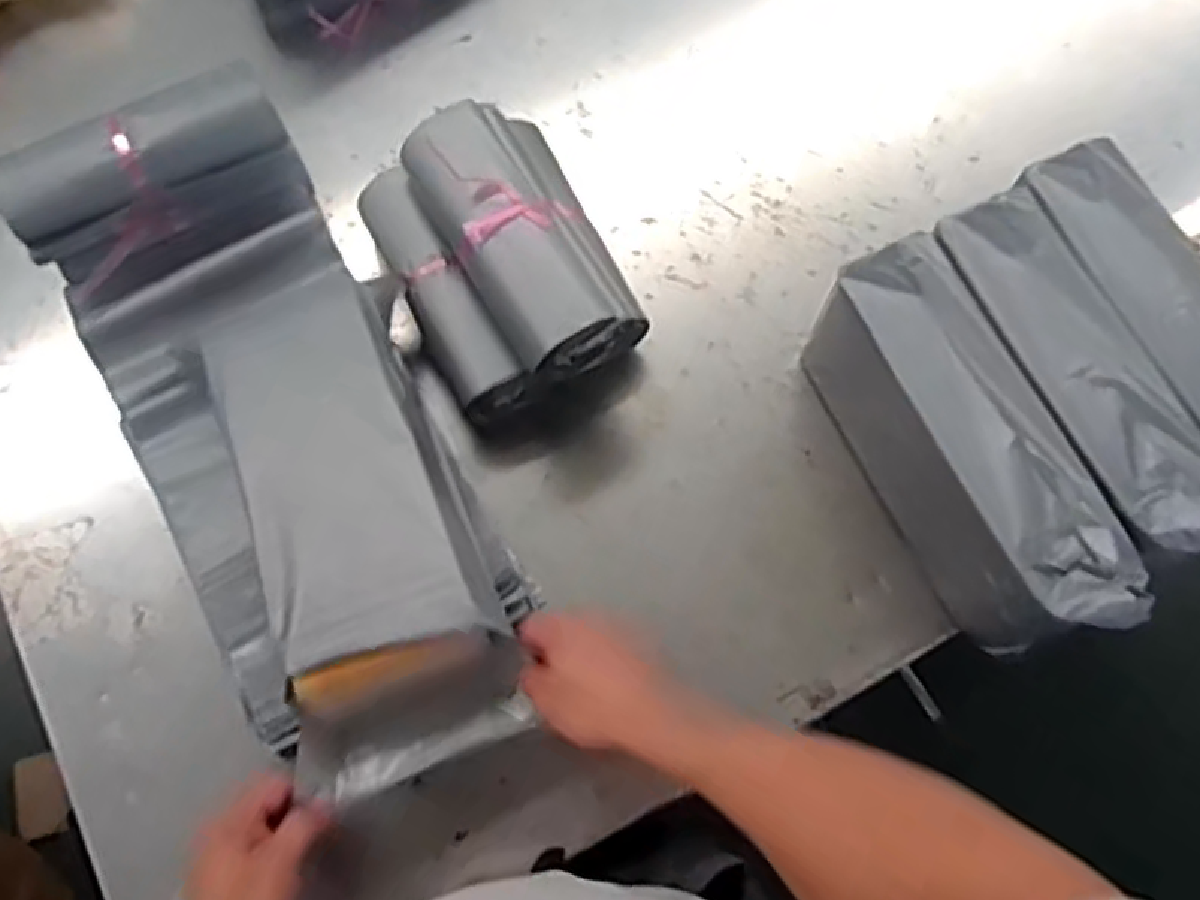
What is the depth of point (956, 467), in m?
0.701
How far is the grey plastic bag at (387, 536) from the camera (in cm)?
72.0
